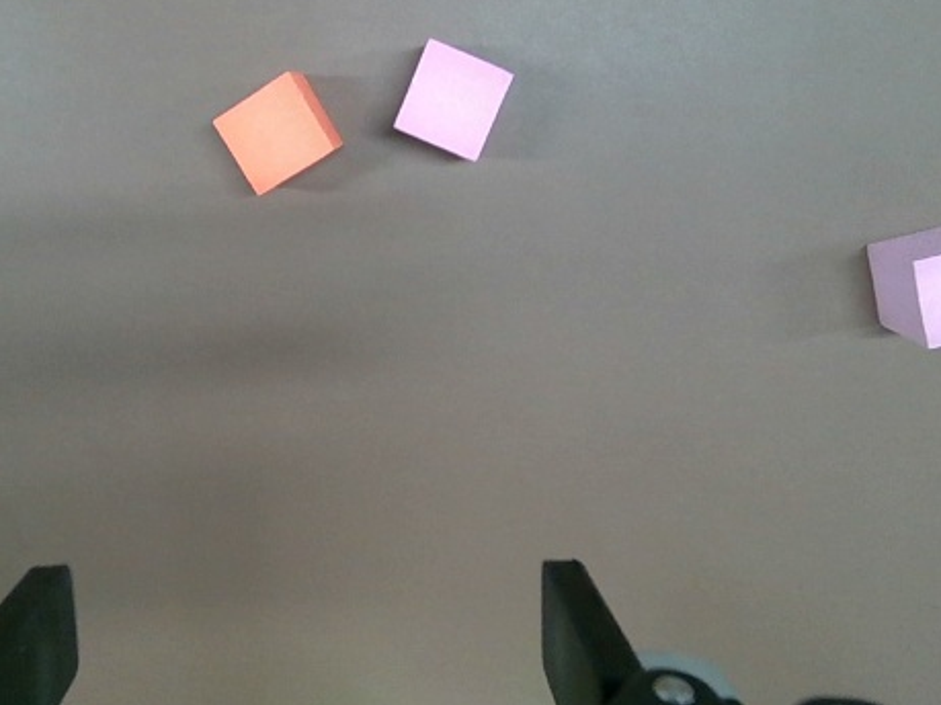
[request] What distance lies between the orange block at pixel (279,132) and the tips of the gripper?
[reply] 15.7 inches
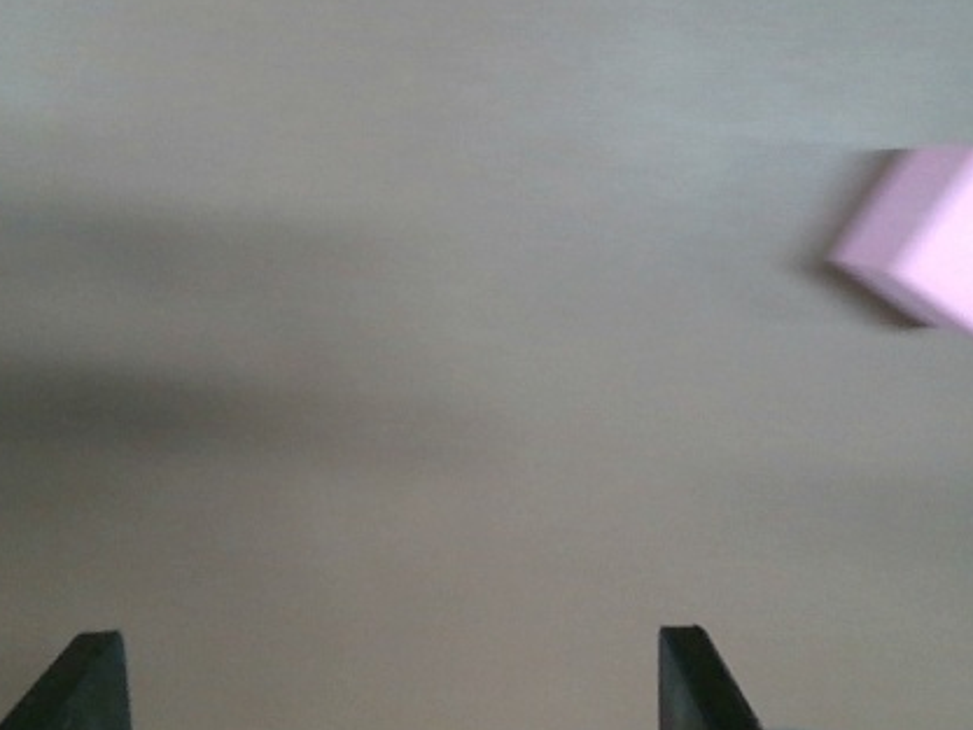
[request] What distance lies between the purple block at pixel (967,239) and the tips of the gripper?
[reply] 11.8 inches
